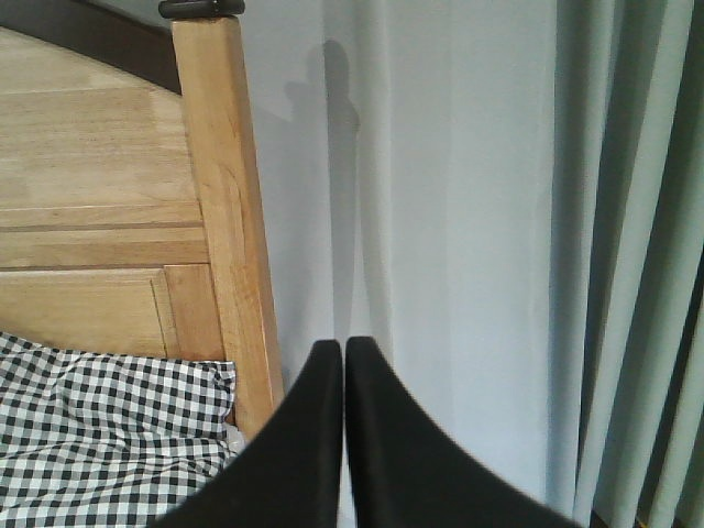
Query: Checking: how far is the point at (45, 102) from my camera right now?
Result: 651 millimeters
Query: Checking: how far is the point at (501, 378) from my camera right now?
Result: 918 millimeters
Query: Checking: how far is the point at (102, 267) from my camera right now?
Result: 723 millimeters
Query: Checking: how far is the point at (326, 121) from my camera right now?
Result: 772 millimeters
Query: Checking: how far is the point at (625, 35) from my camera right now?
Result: 770 millimeters
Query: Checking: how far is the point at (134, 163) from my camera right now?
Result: 669 millimeters
